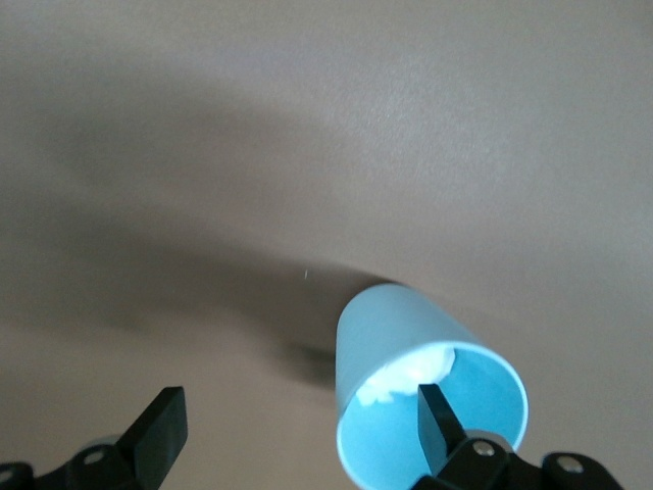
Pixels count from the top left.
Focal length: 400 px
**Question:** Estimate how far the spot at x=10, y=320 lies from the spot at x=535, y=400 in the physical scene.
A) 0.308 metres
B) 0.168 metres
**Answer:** A)

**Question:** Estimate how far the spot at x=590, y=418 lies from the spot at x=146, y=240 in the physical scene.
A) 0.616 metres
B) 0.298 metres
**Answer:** B)

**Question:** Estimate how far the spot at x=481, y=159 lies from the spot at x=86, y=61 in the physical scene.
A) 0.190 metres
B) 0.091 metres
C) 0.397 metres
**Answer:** A)

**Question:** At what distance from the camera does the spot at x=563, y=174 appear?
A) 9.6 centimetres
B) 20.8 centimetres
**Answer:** B)

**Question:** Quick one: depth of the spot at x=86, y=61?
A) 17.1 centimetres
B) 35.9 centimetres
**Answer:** A)

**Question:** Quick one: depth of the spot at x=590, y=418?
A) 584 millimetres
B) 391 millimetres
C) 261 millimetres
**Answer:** C)

